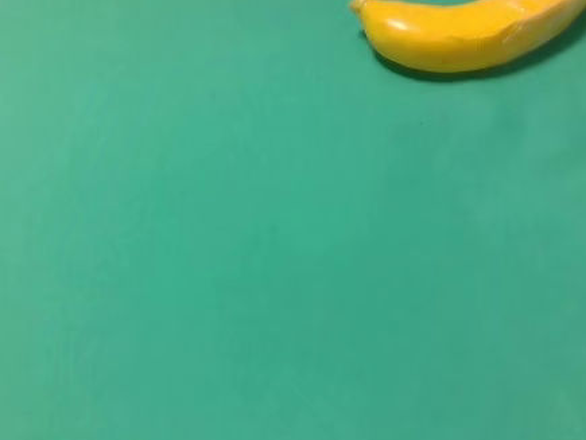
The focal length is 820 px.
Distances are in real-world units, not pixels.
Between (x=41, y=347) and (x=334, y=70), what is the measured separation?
0.223 m

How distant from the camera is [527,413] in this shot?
0.365 meters

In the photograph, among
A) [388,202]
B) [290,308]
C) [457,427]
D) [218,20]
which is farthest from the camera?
[218,20]

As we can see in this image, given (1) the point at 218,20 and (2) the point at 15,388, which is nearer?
(2) the point at 15,388

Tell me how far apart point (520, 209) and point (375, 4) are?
0.142 meters

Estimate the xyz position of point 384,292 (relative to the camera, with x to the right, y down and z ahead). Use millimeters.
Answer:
(44, 35, 397)

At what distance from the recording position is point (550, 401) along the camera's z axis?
0.368 m

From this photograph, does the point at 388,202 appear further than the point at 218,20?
No

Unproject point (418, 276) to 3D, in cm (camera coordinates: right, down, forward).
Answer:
(6.1, 2.8, 40.1)

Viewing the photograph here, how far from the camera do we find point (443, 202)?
0.425 metres

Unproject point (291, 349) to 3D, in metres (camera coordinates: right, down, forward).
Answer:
(-0.001, 0.060, 0.380)

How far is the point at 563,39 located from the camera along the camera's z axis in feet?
1.603

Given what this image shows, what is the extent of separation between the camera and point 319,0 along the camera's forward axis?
50.6cm

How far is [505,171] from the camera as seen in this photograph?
43.6 centimetres

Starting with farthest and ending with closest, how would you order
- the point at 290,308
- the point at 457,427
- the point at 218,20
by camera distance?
the point at 218,20 > the point at 290,308 > the point at 457,427

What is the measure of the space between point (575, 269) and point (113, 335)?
225 mm

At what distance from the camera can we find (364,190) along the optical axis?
42.9 cm

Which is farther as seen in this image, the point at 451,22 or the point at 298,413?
the point at 451,22

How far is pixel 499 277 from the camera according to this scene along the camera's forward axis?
40.1 cm

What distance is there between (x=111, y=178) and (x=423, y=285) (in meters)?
0.172

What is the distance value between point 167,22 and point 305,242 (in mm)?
175

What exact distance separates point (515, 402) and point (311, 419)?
0.299 ft

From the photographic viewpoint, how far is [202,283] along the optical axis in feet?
1.309
